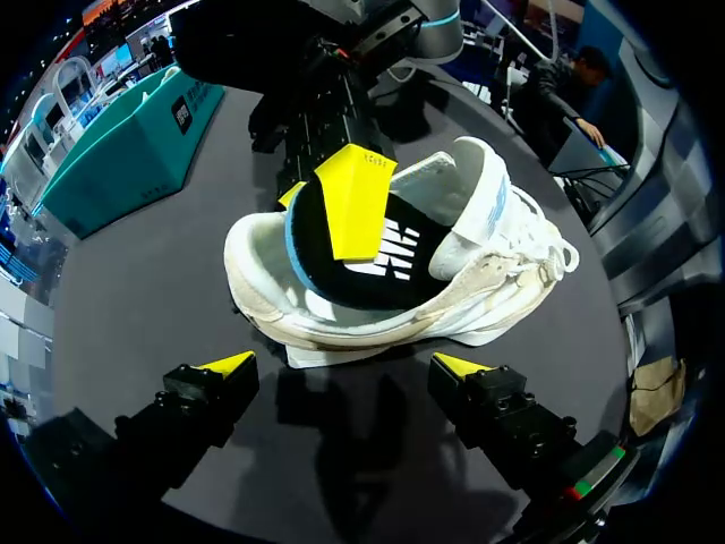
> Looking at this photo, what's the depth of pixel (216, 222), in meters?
0.231 meters
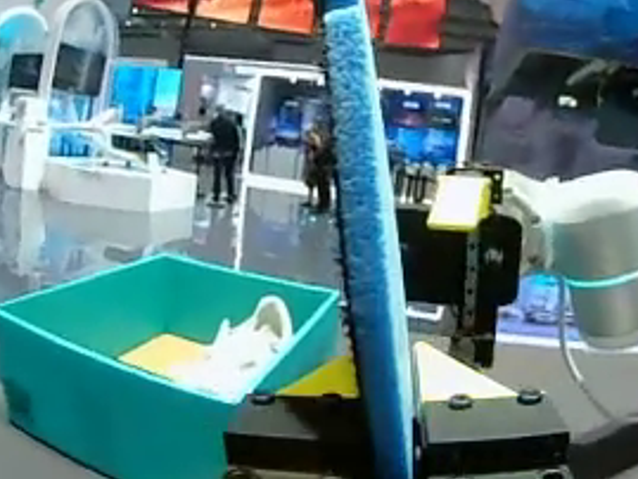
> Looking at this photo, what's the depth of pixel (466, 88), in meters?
5.990 meters
